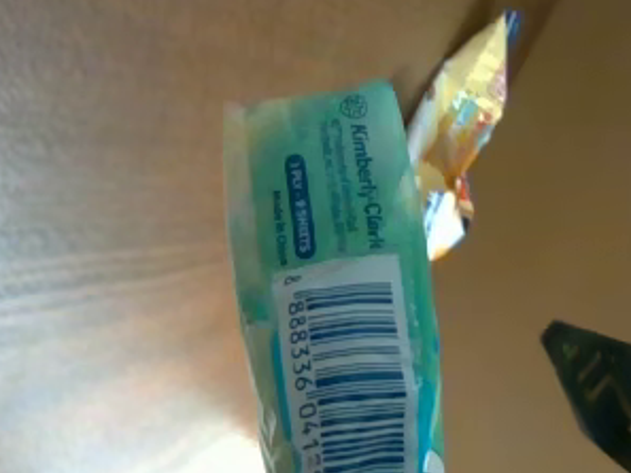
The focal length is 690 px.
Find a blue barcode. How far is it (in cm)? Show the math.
Location: (362, 399)
Edge pixels: (312, 400), (407, 389)
Span in pixels = √((407 − 312)² + (400 − 389)²) = 96 px
Physical span ≈ 1.0 cm
Depth = focal length × physical span ÷ span in pixels = 690 × 1.0 ÷ 96 = 7.2 cm
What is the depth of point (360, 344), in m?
0.08
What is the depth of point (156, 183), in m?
0.31
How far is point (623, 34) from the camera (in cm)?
75.4
